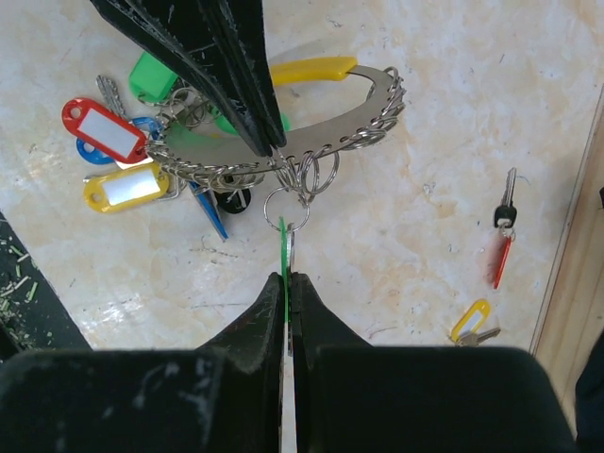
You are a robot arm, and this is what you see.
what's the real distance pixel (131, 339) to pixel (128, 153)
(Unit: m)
0.120 metres.
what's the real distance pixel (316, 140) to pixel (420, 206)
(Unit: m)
0.160 metres.
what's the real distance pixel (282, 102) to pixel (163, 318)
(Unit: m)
0.164 metres.
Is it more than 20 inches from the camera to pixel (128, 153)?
No.
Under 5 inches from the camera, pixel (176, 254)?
No.
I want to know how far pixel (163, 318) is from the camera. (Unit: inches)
9.7 inches.
